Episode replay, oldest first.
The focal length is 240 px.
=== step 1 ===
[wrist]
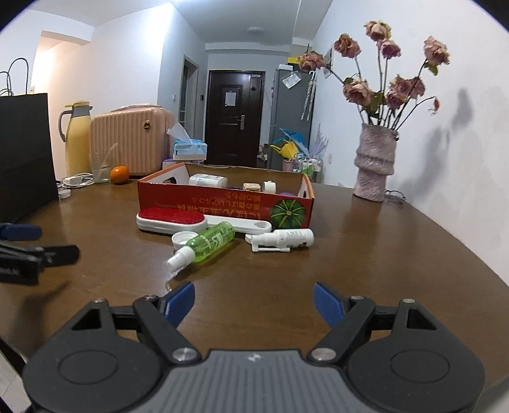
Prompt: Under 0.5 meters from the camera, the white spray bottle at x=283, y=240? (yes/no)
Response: yes

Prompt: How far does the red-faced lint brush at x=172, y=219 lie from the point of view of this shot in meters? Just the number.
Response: 0.355

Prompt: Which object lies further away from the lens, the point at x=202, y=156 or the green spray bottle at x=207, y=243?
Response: point at x=202, y=156

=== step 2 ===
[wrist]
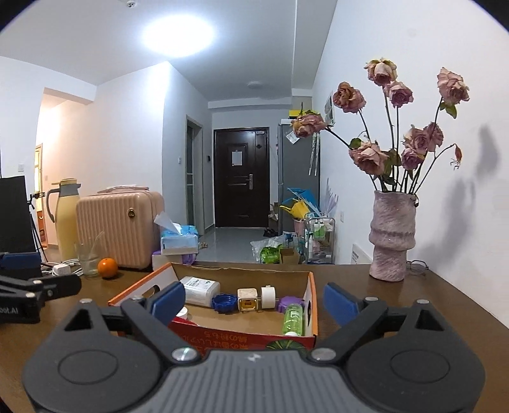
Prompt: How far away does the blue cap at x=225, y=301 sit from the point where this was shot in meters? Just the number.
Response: 0.461

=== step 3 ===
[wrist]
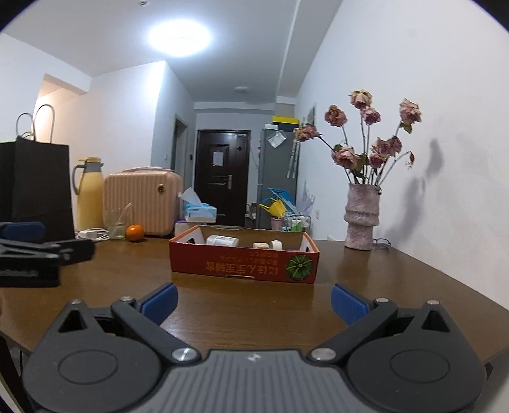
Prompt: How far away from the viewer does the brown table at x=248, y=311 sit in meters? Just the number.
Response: 0.362

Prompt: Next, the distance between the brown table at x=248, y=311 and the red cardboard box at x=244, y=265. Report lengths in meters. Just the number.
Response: 0.135

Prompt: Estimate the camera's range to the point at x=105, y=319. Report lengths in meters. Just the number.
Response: 0.073

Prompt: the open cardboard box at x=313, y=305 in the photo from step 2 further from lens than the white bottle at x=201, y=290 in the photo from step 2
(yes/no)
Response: no

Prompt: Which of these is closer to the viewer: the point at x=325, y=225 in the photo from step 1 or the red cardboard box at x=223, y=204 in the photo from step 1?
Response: red cardboard box at x=223, y=204 in the photo from step 1

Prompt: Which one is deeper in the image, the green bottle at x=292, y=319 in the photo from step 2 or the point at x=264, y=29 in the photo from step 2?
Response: point at x=264, y=29 in the photo from step 2

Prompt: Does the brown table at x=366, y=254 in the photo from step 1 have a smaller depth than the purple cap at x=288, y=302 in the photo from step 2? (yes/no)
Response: yes

